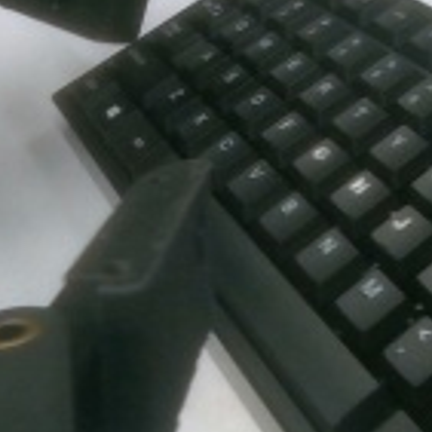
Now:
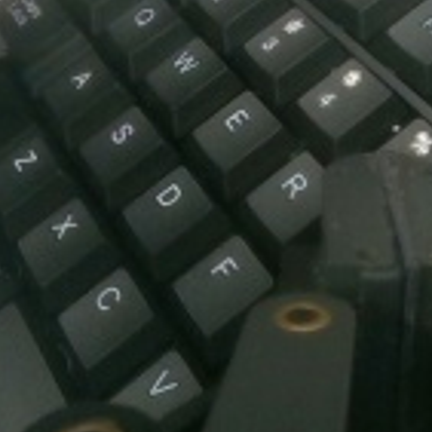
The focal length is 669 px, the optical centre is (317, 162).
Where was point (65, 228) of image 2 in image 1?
[201, 120]
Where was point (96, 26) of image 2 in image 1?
[213, 34]
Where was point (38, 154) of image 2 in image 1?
[184, 91]
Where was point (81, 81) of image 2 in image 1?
[207, 57]
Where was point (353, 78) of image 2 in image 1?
[357, 42]
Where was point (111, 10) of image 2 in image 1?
[222, 26]
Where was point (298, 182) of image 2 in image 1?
[327, 87]
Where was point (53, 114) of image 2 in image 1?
[191, 74]
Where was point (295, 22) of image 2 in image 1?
[326, 21]
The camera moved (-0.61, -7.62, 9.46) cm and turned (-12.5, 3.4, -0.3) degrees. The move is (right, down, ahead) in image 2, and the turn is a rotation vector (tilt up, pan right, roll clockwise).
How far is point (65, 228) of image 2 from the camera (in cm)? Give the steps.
In image 1: (201, 120)
Lens distortion: small
Without the rotation = (201, 120) rotated by (12.5, -3.4, 0.3) degrees = (155, -33)
Disparity in y = -33 - 228 = -261 px
Pixels from centre = -33 - 162 = -195 px
Depth = (focal length × move down - pixels from centre × move ahead) / disparity = (669 × (-7.62) - (-195) × 9.46) / (-261) = (-5097.78 - (-1844.7)) / (-261) = -3253.08 / (-261) = 12.5 cm
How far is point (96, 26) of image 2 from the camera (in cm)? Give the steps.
In image 1: (213, 34)
Lens distortion: small
Without the rotation = (213, 34) rotated by (12.5, -3.4, 0.3) degrees = (164, -130)
Disparity in y = -130 - 26 = -156 px
Pixels from centre = -130 - 162 = -292 px
Depth = (focal length × move down - pixels from centre × move ahead) / disparity = (669 × (-7.62) - (-292) × 9.46) / (-156) = (-5097.78 - (-2762.32)) / (-156) = -2335.46 / (-156) = 15.0 cm
